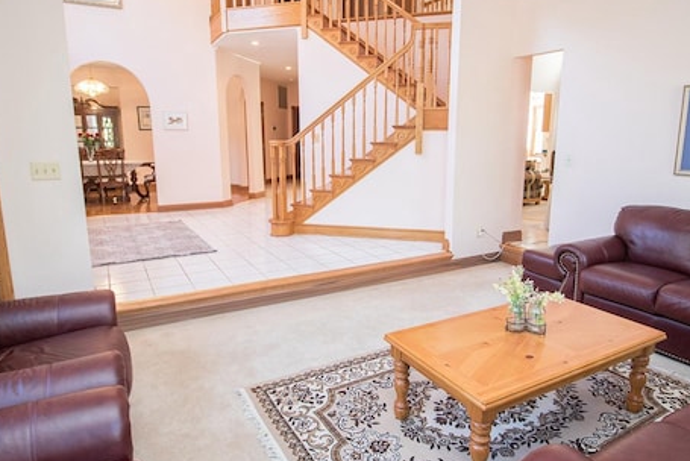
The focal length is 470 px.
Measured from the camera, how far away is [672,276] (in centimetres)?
313

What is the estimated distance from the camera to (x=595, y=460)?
140cm

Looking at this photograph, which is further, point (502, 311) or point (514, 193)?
point (514, 193)

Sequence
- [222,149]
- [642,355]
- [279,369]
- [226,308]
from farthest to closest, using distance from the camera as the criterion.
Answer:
1. [222,149]
2. [226,308]
3. [279,369]
4. [642,355]

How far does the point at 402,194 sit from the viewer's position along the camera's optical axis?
594 cm

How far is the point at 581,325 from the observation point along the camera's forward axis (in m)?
2.38

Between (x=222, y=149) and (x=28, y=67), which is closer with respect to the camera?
(x=28, y=67)

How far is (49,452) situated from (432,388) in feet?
6.03

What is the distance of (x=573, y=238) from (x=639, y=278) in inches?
60.2

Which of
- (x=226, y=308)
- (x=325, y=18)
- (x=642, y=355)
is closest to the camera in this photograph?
(x=642, y=355)

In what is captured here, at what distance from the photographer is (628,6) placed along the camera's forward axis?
3897 millimetres

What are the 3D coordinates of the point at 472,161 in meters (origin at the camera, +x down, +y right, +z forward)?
(-0.73, 1.36, 4.92)

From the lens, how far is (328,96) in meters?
7.03

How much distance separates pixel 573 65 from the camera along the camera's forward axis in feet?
14.3

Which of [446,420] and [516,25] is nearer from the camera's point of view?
[446,420]

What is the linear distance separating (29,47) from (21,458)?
267 centimetres

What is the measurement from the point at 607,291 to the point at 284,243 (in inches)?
145

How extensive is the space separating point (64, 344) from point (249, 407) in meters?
0.92

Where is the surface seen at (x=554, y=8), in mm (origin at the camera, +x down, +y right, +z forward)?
(-2177, 2052, 4524)

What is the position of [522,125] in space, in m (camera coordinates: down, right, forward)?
(-1.18, 1.99, 5.18)

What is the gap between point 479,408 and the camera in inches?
68.3

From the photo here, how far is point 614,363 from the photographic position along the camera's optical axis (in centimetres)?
209

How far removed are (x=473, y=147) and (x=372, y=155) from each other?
1.53m
